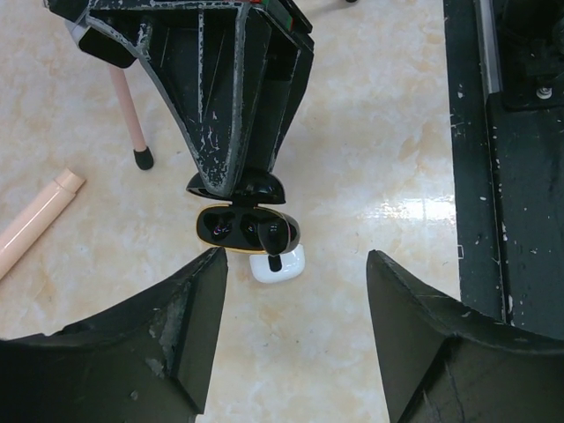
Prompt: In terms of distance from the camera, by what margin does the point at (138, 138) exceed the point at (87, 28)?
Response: Approx. 19.3 centimeters.

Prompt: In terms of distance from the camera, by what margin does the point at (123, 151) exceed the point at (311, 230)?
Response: Approx. 8.9 centimeters.

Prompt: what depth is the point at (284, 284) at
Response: Approx. 37.8 centimeters.

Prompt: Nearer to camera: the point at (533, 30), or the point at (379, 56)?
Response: The point at (533, 30).

